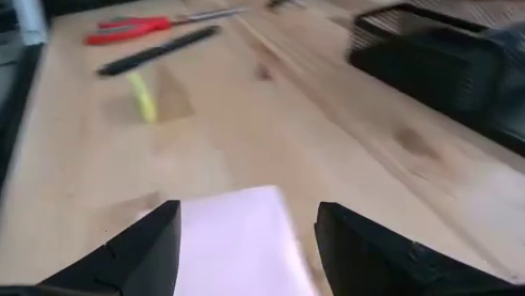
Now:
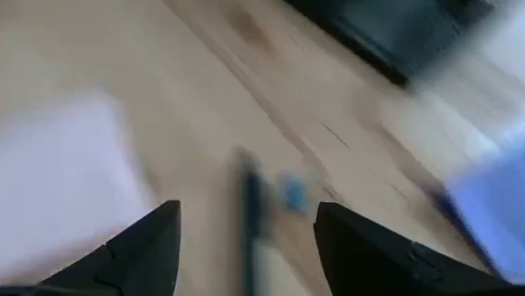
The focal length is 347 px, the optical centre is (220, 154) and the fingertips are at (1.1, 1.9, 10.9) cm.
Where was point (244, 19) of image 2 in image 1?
[408, 134]
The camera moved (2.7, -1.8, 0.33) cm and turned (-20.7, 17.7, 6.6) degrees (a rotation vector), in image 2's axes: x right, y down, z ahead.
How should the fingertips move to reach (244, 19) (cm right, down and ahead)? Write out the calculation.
In image 1: (408, 134)
Lens distortion: small
Without the rotation = (408, 134) rotated by (20.7, -17.7, -6.6) degrees = (286, -7)
Parallax in x = 286 - 244 = 42 px
Pixels from centre = 286 - 220 = 66 px
Depth = (focal length * move right - pixels from centre * move ahead) / parallax = (347 * 2.7 - 66 * 0.33) / 42 = (936.9 - 21.78) / 42 = 915.12 / 42 = 21.8 cm
Right of the camera = (x - centre x) * depth / focal length = (244 - 220) * 21.8 / 347 = 1.5 cm
Down from the camera = (y - centre y) * depth / focal length = (19 - 154) * 21.8 / 347 = -8.5 cm
Offset = (right, down, depth) - fingertips = (1.5, -8.5, 21.8) - (1.1, 1.9, 10.9) = (0.4, -10.4, 10.9) cm
Between the fingers? no
